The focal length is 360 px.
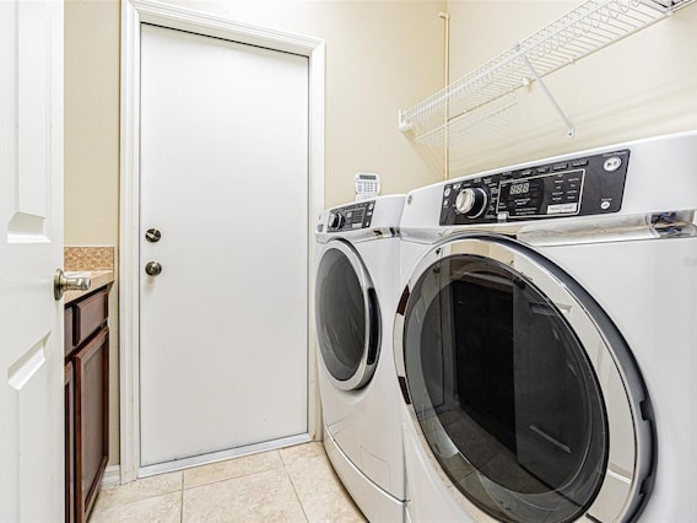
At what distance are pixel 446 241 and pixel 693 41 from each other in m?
1.09

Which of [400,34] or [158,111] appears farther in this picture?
[400,34]

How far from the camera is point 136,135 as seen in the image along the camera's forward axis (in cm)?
149

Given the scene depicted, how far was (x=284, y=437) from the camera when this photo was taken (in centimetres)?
181

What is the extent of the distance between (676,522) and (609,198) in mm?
440

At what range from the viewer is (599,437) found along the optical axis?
0.56 metres

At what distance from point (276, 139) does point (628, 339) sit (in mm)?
1633

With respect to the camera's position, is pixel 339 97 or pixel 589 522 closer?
pixel 589 522

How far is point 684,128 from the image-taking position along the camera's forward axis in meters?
1.17

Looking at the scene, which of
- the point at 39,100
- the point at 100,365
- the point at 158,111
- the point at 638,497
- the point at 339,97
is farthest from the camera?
the point at 339,97

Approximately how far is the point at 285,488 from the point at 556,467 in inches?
46.3

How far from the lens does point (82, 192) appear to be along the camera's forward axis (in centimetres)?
142

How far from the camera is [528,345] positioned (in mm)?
685

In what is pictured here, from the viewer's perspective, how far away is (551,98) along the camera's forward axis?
1479 millimetres

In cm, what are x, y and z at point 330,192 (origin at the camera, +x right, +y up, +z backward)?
(-10, 35, -185)

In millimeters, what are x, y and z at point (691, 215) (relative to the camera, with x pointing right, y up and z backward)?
(432, 58, -476)

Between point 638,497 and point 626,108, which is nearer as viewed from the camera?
point 638,497

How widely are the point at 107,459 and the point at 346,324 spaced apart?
3.67 ft

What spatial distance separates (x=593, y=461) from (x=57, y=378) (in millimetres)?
1002

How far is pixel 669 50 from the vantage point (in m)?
1.21

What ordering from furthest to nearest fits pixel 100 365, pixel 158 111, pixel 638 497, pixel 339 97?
pixel 339 97
pixel 158 111
pixel 100 365
pixel 638 497

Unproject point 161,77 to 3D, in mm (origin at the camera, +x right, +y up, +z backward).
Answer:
(-832, 813, -1573)

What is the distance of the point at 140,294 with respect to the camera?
1.53 meters
